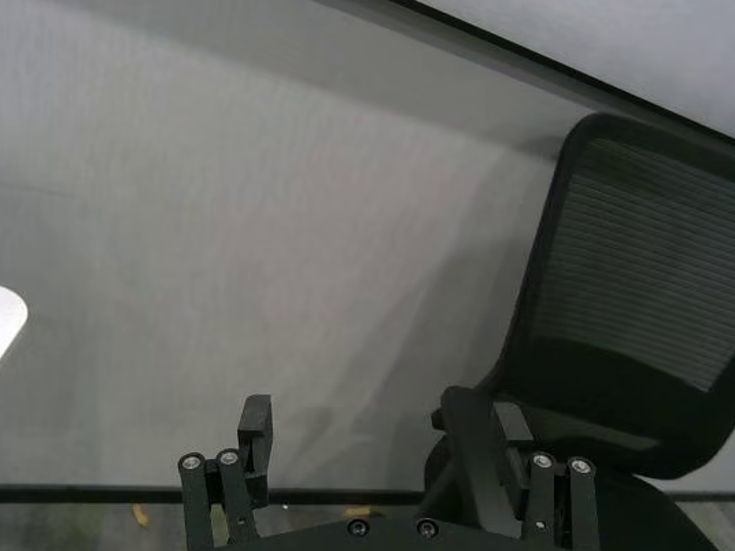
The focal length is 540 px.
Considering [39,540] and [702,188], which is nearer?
[702,188]

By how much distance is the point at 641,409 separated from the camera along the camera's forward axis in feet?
2.952

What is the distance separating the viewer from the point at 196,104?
2.172ft

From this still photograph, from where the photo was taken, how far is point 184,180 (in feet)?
2.360

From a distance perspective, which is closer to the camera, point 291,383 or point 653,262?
point 653,262

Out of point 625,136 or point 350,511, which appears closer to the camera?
point 625,136

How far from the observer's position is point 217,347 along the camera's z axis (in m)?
0.907

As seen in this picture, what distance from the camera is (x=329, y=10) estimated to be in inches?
25.18

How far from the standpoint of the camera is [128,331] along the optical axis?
842 mm

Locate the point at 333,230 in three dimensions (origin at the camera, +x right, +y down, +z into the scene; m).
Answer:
(-0.052, -0.068, 0.829)

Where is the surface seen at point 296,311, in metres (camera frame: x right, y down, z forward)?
(-0.118, 0.061, 0.902)

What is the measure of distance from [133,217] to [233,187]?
0.471 feet

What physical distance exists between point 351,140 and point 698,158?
46.8 centimetres

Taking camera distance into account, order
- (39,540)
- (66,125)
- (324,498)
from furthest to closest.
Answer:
(324,498) → (39,540) → (66,125)

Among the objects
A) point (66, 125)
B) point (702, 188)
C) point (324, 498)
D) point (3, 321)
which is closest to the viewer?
point (3, 321)

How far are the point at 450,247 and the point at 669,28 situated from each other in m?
0.426

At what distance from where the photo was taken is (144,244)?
76.0 centimetres

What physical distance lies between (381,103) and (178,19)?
274 millimetres

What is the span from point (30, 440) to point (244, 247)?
555 mm

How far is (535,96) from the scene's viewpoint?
0.773m

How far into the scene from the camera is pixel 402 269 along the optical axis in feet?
2.964

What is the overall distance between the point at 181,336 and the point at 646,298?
0.725m

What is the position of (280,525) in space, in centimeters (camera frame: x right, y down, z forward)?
(-18.6, 53.3, 114.2)
